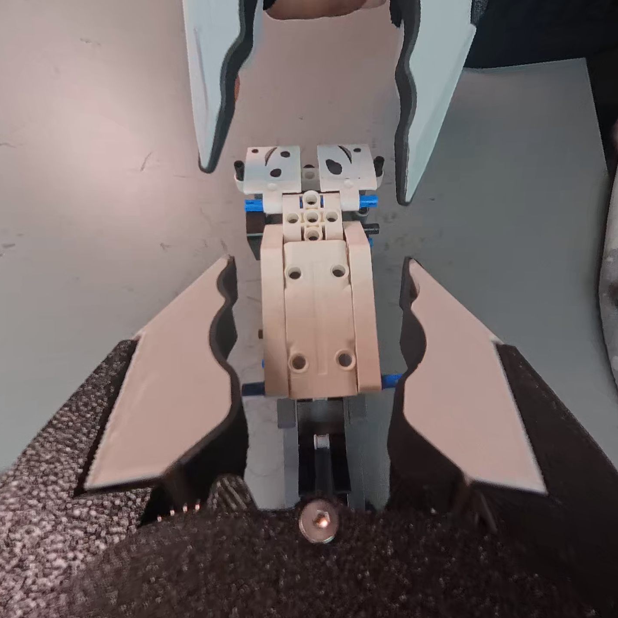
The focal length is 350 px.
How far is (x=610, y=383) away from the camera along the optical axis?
0.199 metres

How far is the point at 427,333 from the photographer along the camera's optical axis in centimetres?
9.4

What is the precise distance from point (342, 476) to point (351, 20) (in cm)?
32.5

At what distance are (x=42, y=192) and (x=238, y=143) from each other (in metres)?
0.133

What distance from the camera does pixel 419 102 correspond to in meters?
0.123

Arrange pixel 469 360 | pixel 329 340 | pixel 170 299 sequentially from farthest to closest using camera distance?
pixel 170 299
pixel 329 340
pixel 469 360

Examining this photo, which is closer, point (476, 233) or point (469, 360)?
point (469, 360)

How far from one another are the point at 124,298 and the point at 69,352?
0.042 metres

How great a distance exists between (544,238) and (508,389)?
19.4cm

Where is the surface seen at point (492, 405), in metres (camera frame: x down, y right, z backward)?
(0.020, 0.040, -0.074)

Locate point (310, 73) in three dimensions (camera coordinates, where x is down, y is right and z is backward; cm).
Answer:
(-17.8, 0.2, -25.7)

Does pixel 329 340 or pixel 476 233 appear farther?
pixel 476 233

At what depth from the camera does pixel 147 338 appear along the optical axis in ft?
0.310

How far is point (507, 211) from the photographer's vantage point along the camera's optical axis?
0.744 ft

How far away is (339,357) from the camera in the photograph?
0.124 metres

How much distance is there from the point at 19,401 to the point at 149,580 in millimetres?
208

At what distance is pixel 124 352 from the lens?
90 mm

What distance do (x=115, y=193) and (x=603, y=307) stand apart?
1.037 ft

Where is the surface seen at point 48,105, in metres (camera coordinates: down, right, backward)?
(-0.146, -0.185, -0.252)

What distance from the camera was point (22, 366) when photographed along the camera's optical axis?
0.207 meters

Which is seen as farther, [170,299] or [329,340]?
[170,299]

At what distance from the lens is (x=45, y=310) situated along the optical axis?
8.49 inches

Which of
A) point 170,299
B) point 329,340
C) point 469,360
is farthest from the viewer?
point 170,299
